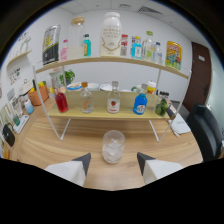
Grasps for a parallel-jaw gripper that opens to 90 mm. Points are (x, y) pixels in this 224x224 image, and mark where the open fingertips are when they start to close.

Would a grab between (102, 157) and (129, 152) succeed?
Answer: No

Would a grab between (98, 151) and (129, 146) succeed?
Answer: Yes

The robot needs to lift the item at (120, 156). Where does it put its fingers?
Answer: [[99, 143], [127, 145]]

